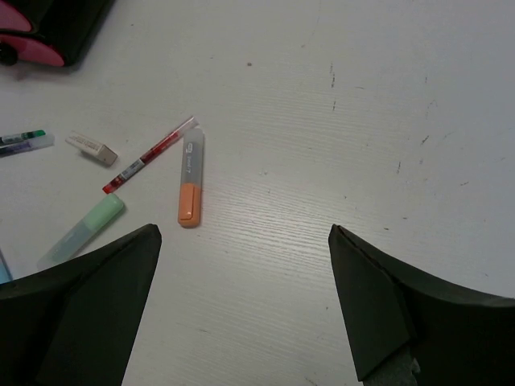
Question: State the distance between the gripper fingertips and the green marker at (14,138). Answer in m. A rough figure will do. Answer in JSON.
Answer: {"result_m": 0.44}

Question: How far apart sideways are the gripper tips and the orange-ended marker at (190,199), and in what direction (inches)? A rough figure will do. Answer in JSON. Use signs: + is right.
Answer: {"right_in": -3}

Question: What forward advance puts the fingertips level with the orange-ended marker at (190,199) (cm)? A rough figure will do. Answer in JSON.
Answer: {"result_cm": 13}

